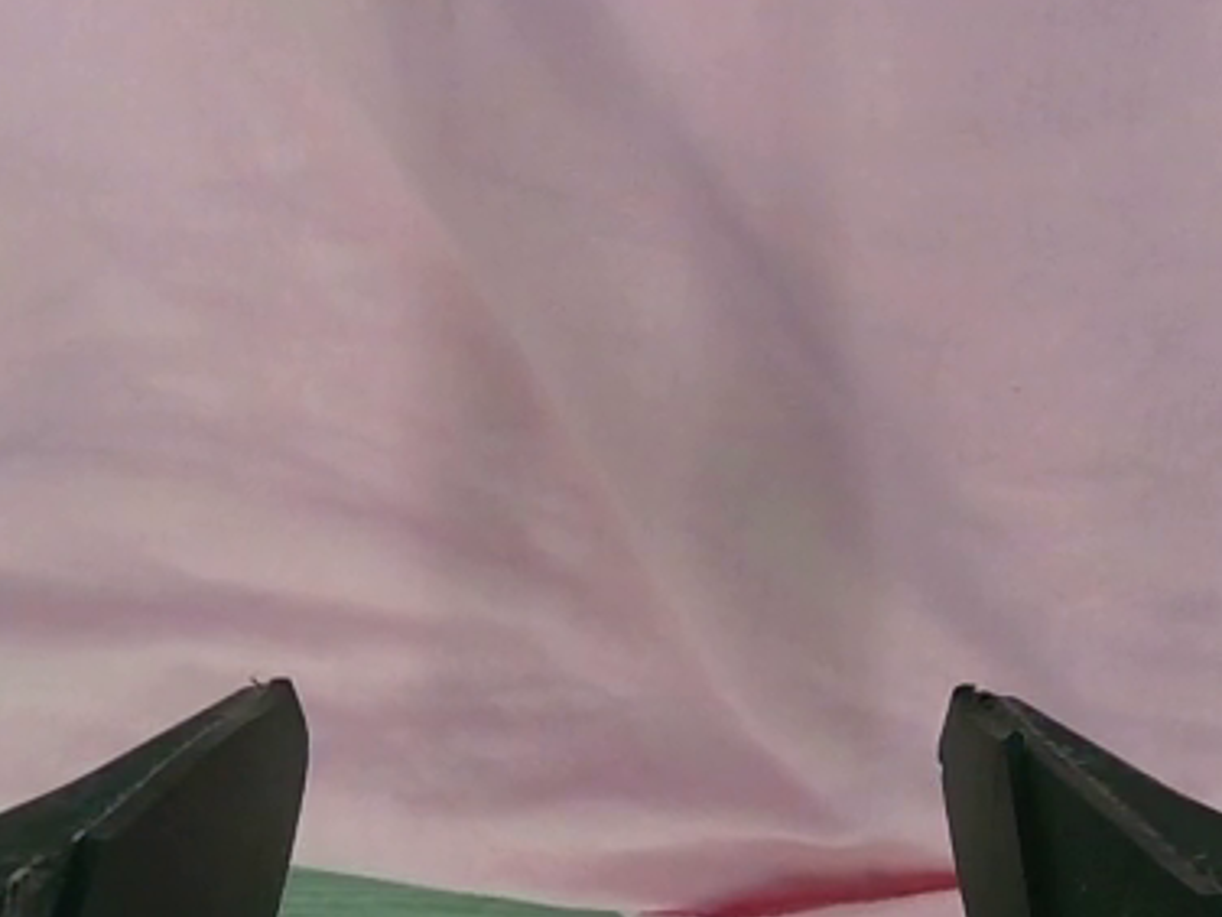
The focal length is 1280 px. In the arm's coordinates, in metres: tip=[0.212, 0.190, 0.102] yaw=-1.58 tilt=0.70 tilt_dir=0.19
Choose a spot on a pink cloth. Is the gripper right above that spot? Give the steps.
Pink cloth: at (625, 287)
Spot straight below the gripper: (716, 584)
Offset right in the picture ~ -0.017 m
Offset up in the picture ~ 0.055 m
Picture right, in the arm's axes = (cos(yaw), sin(yaw)) = (cos(-1.58), sin(-1.58)) = (-0.009, -1.000)
Picture up, in the arm's axes = (-sin(yaw), cos(yaw)) = (1.000, -0.009)
Move = offset right * picture right + offset up * picture up = -0.017 * (-0.009, -1.000) + 0.055 * (1.000, -0.009) = (0.055, 0.017) m
Goal = tip + move = (0.212, 0.190) + (0.055, 0.017) = (0.267, 0.207) m
Distance to move = sqrt(0.055**2 + 0.017**2) = 0.058 m
Lined up (within 0.02 m)? 0.058 >= 0.02, so no
